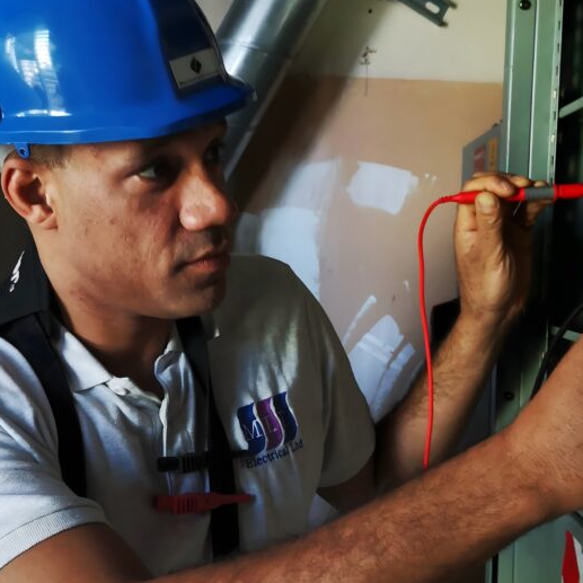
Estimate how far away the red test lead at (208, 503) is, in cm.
98.4
